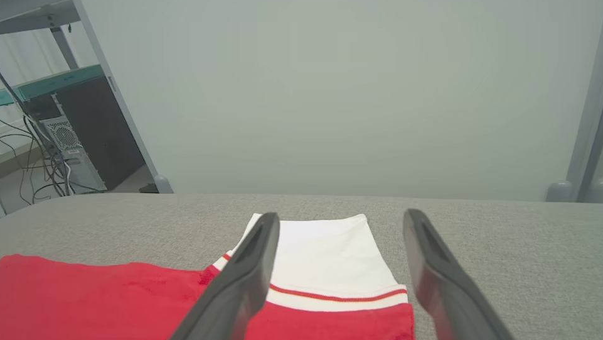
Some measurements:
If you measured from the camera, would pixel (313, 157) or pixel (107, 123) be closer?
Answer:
pixel (313, 157)
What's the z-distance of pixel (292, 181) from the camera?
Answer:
68.8 cm
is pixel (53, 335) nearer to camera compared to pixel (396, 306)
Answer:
no
